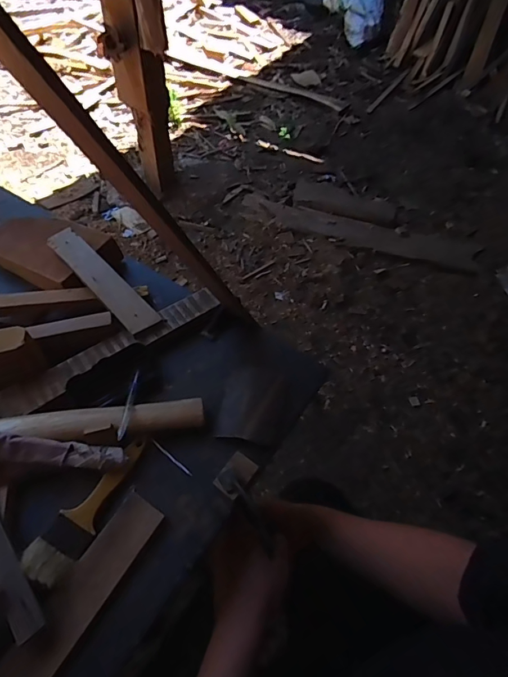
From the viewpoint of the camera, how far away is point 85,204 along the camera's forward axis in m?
2.039

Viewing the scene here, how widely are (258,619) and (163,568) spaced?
0.116 m

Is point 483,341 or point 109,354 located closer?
point 109,354

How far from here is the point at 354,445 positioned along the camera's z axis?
1.297m

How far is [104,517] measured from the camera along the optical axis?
1.494ft

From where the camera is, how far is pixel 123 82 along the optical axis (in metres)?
1.652

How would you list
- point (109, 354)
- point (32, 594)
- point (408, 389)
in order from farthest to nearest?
point (408, 389)
point (109, 354)
point (32, 594)

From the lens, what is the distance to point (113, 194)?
1.991 meters

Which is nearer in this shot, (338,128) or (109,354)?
(109,354)

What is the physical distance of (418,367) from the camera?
1.485m

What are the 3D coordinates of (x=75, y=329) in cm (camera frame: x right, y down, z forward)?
(-23.4, -1.2, 56.4)

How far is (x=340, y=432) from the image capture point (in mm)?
1321

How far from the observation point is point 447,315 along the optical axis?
1.637 meters

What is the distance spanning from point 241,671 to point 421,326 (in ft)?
4.641

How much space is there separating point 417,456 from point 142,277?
3.328ft

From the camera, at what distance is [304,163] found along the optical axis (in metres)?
2.368

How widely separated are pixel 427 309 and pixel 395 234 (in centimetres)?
43.9

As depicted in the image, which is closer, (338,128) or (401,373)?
(401,373)

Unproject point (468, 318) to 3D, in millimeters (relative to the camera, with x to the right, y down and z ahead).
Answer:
(831, -78, 1629)

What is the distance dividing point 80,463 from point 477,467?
1.200m

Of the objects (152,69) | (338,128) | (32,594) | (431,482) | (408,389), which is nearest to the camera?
(32,594)

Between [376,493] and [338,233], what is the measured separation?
1.193m

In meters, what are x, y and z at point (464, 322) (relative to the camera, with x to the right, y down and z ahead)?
(0.810, -0.062, 1.613)
